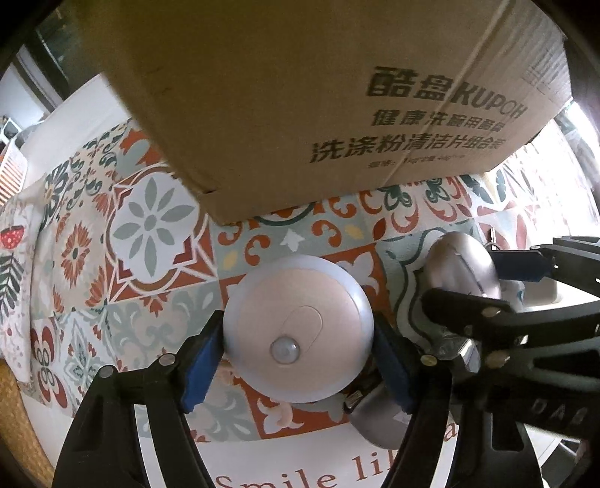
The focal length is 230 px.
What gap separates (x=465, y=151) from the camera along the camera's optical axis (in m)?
0.103

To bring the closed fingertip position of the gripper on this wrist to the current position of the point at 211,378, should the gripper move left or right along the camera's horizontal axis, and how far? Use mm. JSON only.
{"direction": "left", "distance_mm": 37}

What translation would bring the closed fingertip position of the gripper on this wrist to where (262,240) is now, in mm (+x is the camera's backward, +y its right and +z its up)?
(-3, -20, 44)

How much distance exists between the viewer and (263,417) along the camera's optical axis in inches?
4.24

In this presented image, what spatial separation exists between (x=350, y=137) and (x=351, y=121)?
1.0cm

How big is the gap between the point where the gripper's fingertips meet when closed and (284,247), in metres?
0.040

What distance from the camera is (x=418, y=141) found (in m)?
0.088

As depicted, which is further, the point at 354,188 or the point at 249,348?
the point at 354,188

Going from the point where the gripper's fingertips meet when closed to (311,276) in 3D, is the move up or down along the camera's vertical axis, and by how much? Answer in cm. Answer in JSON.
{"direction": "up", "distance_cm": 2.6}

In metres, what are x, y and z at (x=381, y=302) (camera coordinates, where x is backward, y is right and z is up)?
(-0.124, 0.048, -0.027)

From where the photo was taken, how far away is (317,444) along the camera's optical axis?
0.339 ft

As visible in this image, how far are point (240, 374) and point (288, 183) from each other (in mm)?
91

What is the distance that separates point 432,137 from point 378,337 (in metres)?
0.098

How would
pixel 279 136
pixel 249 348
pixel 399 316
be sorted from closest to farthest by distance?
1. pixel 279 136
2. pixel 249 348
3. pixel 399 316

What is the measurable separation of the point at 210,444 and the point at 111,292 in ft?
0.404

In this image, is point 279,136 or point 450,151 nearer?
point 279,136

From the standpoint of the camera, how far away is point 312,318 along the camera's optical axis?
0.092 m

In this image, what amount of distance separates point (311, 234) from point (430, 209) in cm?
8.7

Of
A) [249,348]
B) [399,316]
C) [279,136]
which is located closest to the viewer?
[279,136]

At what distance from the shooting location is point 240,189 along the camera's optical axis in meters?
0.095

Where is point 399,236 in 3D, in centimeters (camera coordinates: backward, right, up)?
(-13.4, 6.3, 1.2)

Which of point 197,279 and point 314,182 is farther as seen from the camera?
point 197,279

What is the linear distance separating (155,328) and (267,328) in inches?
3.22

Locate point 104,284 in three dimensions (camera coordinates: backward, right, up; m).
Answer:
(-0.124, -0.141, -0.021)

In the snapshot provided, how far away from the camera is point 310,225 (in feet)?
0.443

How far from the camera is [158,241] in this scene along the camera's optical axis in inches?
5.22

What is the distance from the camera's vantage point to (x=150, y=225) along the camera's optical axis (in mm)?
135
